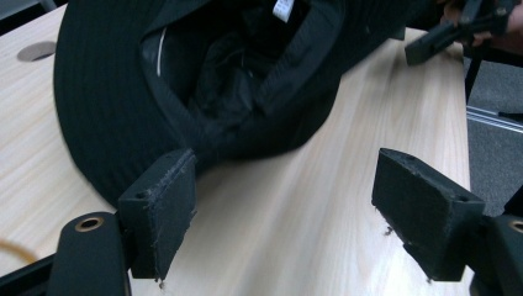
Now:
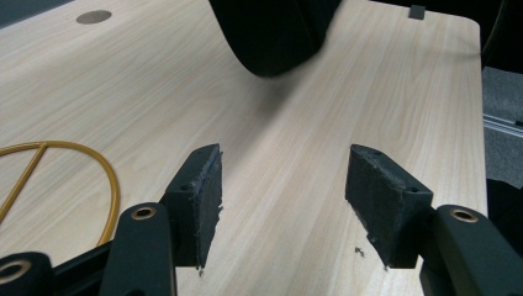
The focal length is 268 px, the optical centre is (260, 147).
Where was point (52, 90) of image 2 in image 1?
out of view
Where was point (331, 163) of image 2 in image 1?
[304, 249]
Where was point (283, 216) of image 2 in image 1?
out of view
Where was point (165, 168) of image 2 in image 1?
hidden
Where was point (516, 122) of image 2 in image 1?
[498, 113]
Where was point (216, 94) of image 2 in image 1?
hidden
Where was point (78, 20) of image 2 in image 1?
[19, 56]
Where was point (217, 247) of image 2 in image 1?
out of view
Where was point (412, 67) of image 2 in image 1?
[394, 106]
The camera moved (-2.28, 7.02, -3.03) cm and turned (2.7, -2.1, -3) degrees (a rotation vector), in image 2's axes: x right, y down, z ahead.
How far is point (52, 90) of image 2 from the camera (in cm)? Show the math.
Same point in image 1: out of view, so can't triangulate
Depth by eye: about 27.9 cm
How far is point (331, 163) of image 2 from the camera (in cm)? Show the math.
Same point in image 1: (304, 249)
Lens distortion: small
Corrected for the turn = (304, 249) rotated by (-2.7, 2.1, 3) degrees = (309, 267)
Shift in y = 267 - 163 = 104 px
Pixels from centre = 267 - 147 = 120 px
Depth = (focal length * move down - pixels from centre * move ahead) / shift = (268 * 7.02 - 120 * (-3.03)) / 104 = (1881.36 - (-363.6)) / 104 = 2244.96 / 104 = 21.6 cm
